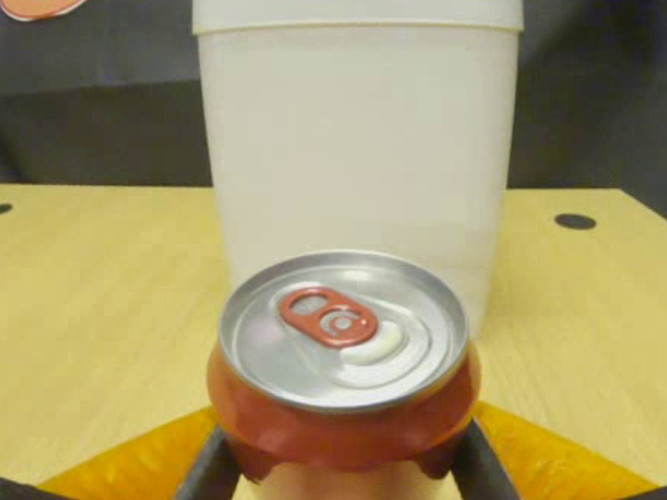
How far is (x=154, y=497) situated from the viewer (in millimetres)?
93

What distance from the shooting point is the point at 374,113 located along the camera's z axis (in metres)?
0.260

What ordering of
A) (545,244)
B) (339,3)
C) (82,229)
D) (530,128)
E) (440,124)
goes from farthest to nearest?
(530,128) → (82,229) → (545,244) → (440,124) → (339,3)

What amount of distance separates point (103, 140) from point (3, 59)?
30.0 centimetres

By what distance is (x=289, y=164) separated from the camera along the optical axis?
283mm

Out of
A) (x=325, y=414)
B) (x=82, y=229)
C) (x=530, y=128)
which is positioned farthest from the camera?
(x=530, y=128)

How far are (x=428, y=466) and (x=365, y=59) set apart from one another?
0.225m

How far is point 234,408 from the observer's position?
108 mm

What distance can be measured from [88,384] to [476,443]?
0.946ft

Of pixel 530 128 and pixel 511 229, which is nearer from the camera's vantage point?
pixel 511 229

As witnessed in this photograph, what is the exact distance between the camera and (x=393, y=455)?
10.0 cm

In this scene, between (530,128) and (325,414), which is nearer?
(325,414)

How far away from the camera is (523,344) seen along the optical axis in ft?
1.135

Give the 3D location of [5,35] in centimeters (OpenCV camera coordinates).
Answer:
(-62.9, -43.3, 66.1)

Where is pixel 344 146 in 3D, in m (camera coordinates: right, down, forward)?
(0.006, -0.068, 0.273)

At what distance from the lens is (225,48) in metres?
0.248

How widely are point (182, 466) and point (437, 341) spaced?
7.4 cm

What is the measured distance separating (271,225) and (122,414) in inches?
6.98

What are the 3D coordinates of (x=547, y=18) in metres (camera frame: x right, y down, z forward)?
(0.307, -0.368, 0.563)

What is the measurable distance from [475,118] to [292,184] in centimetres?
11.8

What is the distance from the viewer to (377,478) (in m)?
0.104

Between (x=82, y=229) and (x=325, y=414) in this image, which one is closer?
(x=325, y=414)

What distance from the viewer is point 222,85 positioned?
26.1cm
